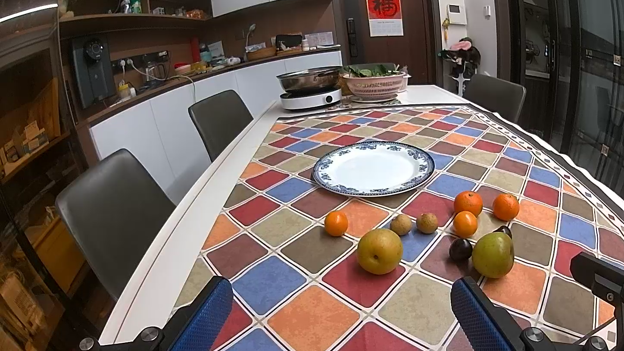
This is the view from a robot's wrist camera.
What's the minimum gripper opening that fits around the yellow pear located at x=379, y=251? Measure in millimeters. That'd be about 48 millimeters.
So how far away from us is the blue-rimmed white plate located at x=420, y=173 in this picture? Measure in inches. It's 17.0 inches away.
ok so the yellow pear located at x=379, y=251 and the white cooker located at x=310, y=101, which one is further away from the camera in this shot The white cooker, I'd say.
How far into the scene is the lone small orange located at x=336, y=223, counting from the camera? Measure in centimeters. 32.7 centimeters, roughly.
